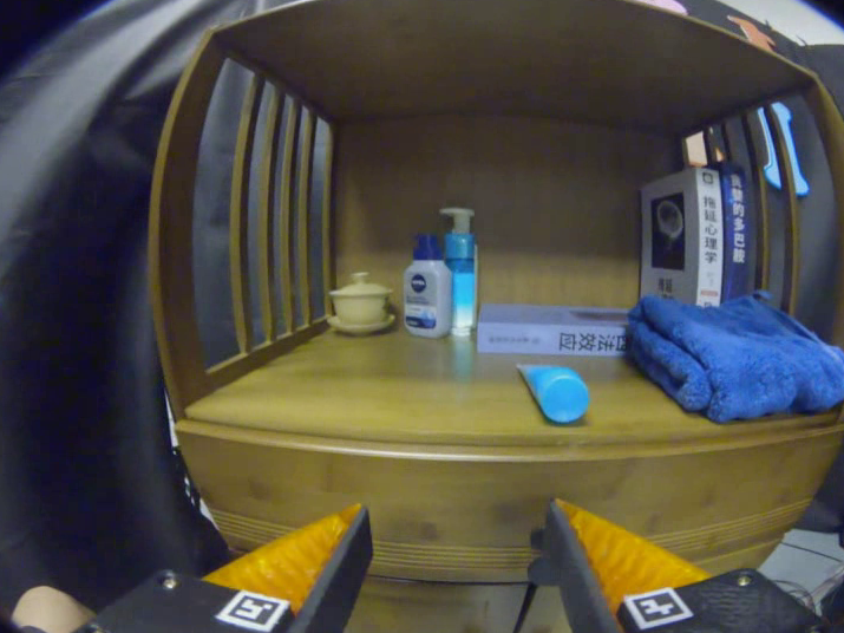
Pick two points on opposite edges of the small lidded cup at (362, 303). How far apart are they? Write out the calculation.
Real size ≈ 7.5 cm
Edges: (332, 303), (391, 303)
Size in pixels = 391 - 332 = 59 px
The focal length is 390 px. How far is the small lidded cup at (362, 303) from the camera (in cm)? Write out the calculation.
Depth = focal length · real size / size in pixels = 390 · 7.5 / 59 = 49.6 cm
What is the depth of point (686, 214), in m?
0.372
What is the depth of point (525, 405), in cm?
26.3
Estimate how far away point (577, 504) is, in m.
0.218
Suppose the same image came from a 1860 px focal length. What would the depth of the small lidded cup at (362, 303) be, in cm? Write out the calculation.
Depth = focal length · real size / size in pixels = 1860 · 7.5 / 59 = 236.4 cm
